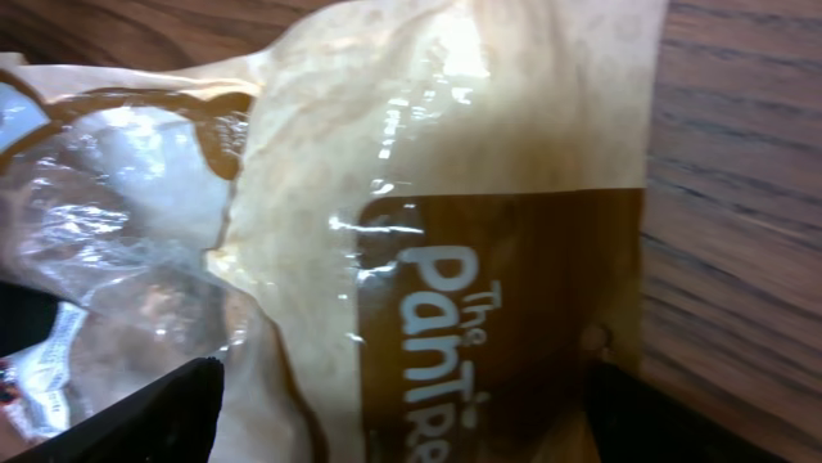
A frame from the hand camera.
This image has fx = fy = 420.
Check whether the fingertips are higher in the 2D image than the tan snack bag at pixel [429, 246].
nope
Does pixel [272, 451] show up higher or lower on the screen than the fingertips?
lower
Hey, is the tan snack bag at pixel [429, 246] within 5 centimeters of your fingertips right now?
yep
